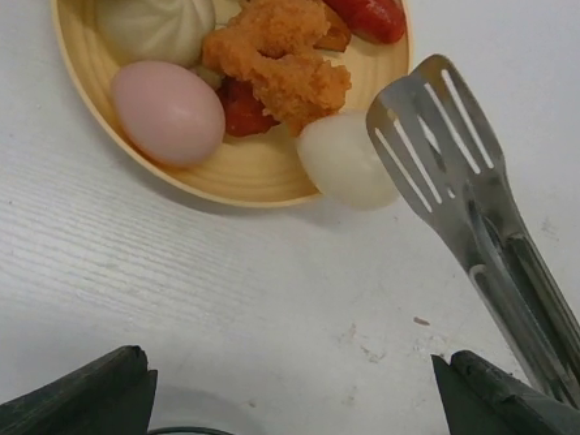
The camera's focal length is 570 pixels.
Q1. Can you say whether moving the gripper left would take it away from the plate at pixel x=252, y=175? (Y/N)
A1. N

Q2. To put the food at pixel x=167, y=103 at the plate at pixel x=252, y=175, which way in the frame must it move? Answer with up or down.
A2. Down

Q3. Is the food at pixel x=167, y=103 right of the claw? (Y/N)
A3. N

